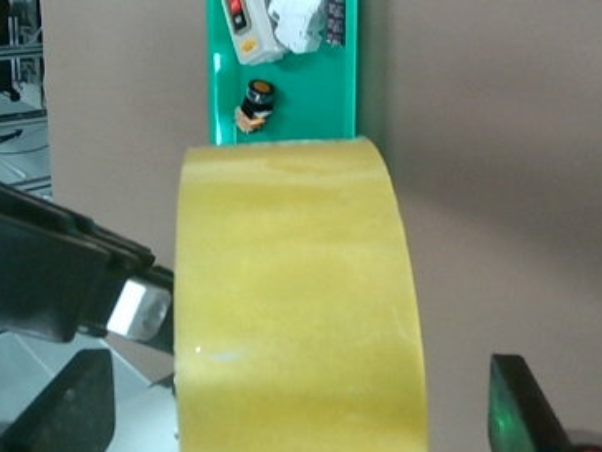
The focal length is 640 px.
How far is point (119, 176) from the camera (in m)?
1.152
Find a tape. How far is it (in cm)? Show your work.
Position in the image: (296, 330)
Opposite edges: (175, 345), (420, 332)
Span in the image = √((420 − 175)² + (345 − 332)²) = 245 px
Real span ≈ 5.1 cm
Depth = focal length × real span ÷ span in the image = 640 × 5.1 ÷ 245 = 13.3 cm
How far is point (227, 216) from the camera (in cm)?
15.0
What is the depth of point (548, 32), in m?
0.574
